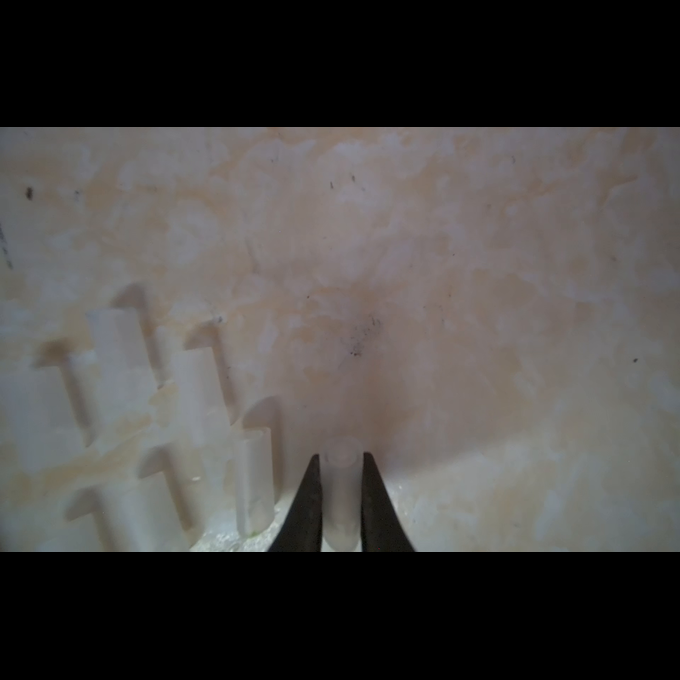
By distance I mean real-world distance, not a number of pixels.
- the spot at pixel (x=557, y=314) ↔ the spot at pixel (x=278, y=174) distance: 16cm.
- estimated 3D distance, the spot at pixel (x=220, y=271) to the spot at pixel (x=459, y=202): 12cm.
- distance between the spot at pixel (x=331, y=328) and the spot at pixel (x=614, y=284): 15cm.
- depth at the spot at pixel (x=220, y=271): 11cm.
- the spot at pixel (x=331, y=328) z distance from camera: 11cm.
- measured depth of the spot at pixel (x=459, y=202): 12cm.
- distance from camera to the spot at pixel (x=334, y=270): 11cm.
